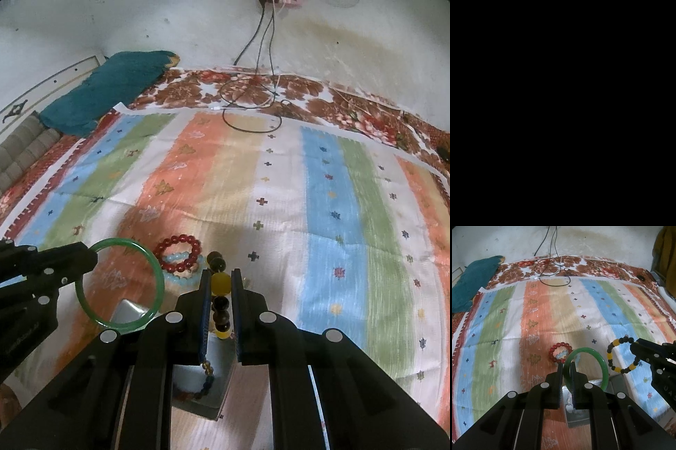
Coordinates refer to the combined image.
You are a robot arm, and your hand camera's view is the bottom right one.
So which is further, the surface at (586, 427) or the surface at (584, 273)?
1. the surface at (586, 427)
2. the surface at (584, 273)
2
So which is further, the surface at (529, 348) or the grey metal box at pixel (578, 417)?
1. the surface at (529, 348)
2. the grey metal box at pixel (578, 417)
1
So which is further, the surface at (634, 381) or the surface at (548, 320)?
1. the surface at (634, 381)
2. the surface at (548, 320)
2
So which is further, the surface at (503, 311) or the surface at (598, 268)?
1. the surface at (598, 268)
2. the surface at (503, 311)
1
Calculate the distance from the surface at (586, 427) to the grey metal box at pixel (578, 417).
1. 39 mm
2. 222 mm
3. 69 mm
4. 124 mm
1
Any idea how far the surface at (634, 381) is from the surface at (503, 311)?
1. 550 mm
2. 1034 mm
1
